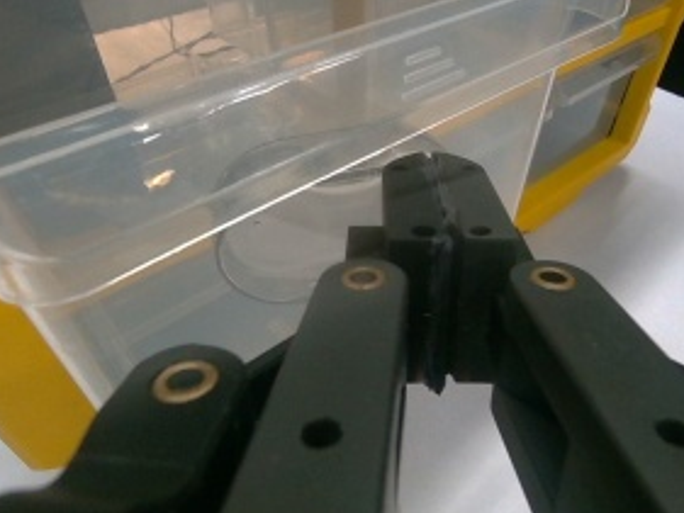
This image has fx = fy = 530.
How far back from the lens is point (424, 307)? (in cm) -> 9.5 cm.
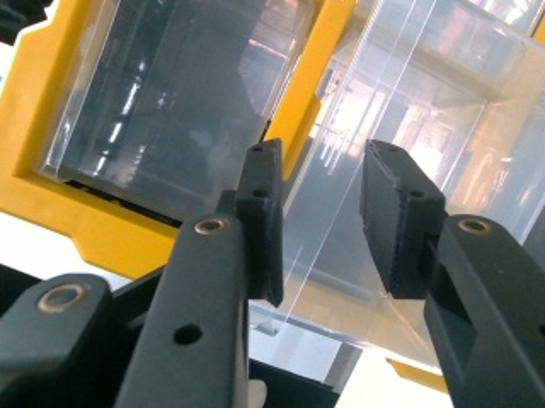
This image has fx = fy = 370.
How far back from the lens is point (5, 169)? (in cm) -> 14.8 cm.
